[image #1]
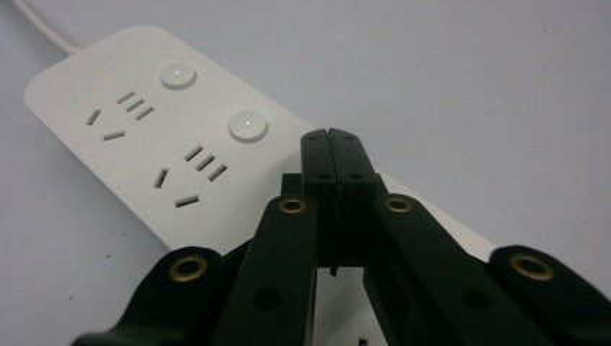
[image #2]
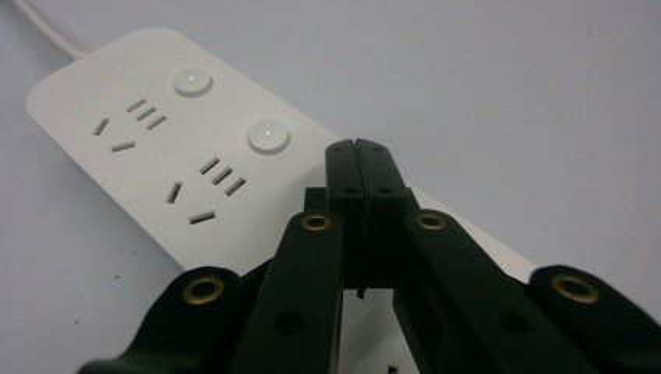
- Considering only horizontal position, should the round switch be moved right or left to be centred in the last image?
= right
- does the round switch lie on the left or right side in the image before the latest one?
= left
